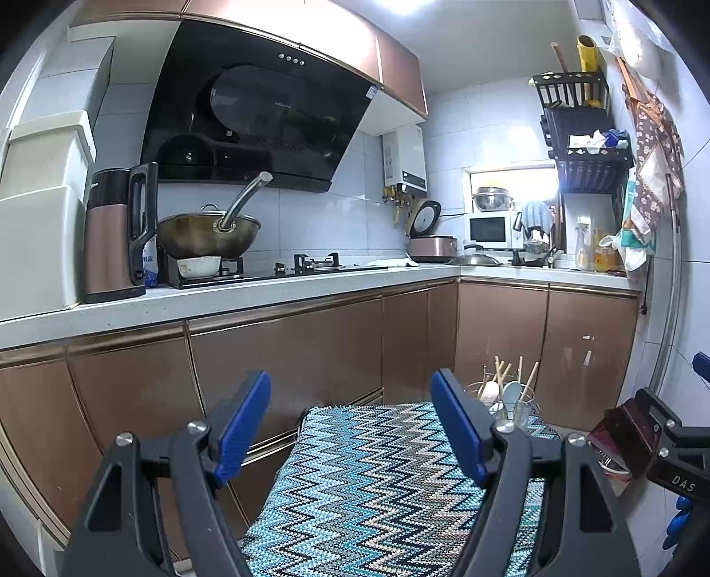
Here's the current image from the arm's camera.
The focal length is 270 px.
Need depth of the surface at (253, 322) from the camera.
53.8 cm
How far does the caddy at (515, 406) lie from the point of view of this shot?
41.9 cm
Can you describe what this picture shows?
A robot's grippers reach into a small kitchen with brown cabinets, a light countertop holding cookware and appliances, and a covered table in the foreground.
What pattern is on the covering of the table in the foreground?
Zigzag stripes
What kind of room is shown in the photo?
A kitchen
